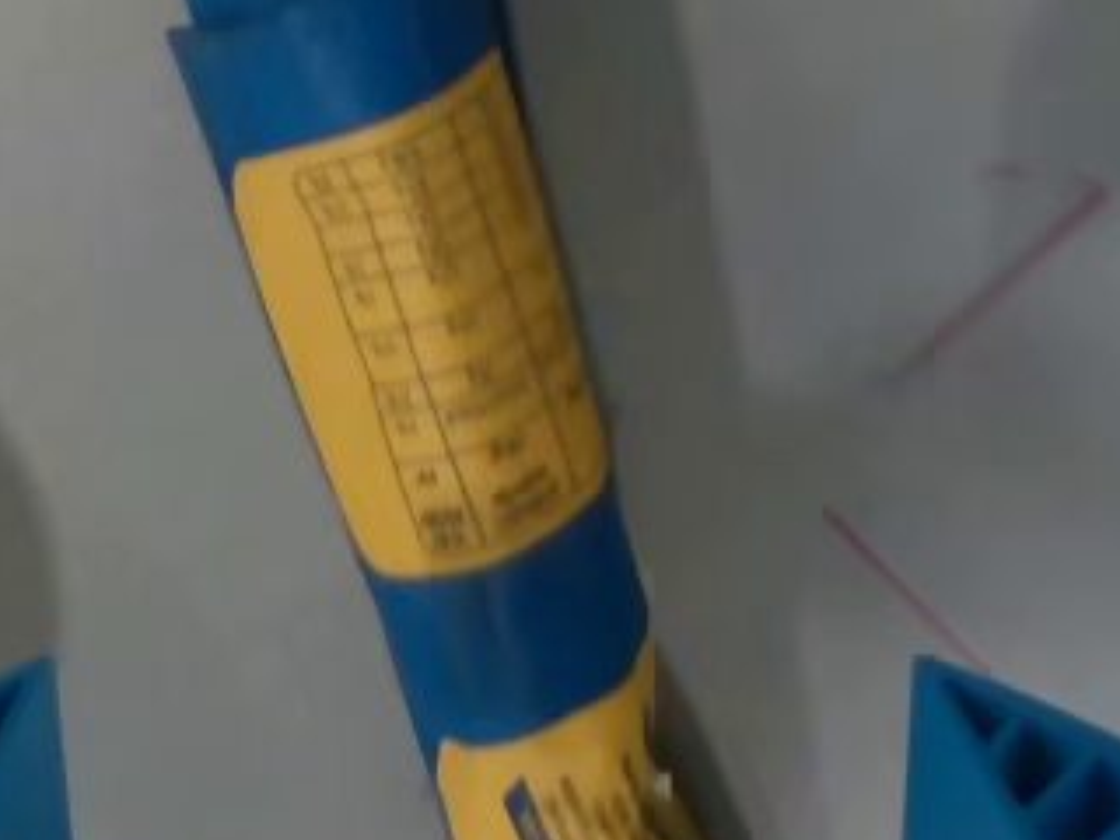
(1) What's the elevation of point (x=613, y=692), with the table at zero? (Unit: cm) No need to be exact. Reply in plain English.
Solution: Relative to the table, the height of point (x=613, y=692) is 3 cm.
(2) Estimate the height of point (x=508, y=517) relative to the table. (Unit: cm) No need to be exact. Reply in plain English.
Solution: Measured up from the table, point (x=508, y=517) is at 3 cm.
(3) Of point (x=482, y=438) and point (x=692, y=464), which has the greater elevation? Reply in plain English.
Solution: Of point (x=482, y=438) and point (x=692, y=464), point (x=482, y=438) is higher.
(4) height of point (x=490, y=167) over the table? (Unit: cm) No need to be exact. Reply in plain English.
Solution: Point (x=490, y=167) is 3 cm above the table.
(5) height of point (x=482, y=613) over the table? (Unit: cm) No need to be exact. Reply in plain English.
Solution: Measured up from the table, point (x=482, y=613) is at 3 cm.
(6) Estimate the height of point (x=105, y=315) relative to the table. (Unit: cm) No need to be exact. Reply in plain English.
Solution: Point (x=105, y=315) is 0 cm above the table.
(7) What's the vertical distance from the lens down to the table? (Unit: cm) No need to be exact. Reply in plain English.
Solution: The camera is 25 cm above the table.
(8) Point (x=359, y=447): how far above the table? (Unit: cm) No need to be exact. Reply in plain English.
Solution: Relative to the table, the height of point (x=359, y=447) is 3 cm.
